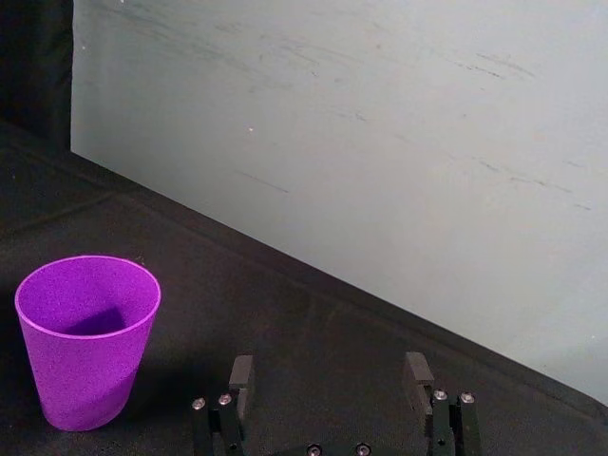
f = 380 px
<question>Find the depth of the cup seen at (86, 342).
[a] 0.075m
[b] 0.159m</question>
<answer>b</answer>
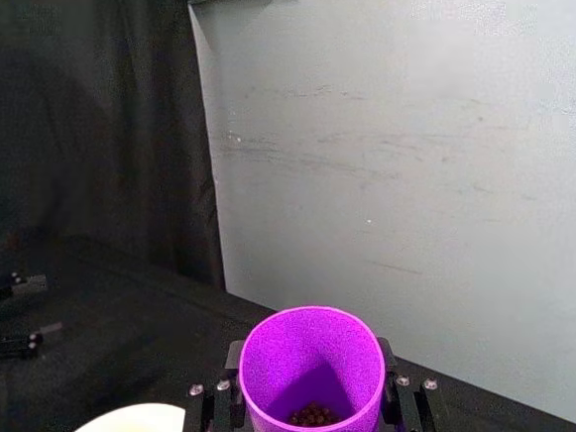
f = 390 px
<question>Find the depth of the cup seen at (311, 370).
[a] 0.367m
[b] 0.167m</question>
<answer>b</answer>
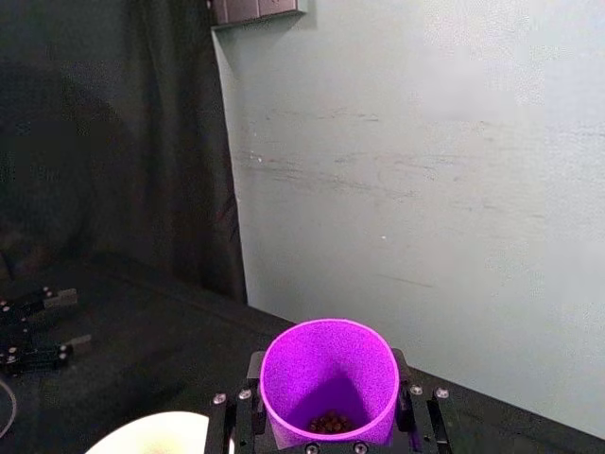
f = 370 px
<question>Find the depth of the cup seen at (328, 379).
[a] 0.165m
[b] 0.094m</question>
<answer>a</answer>
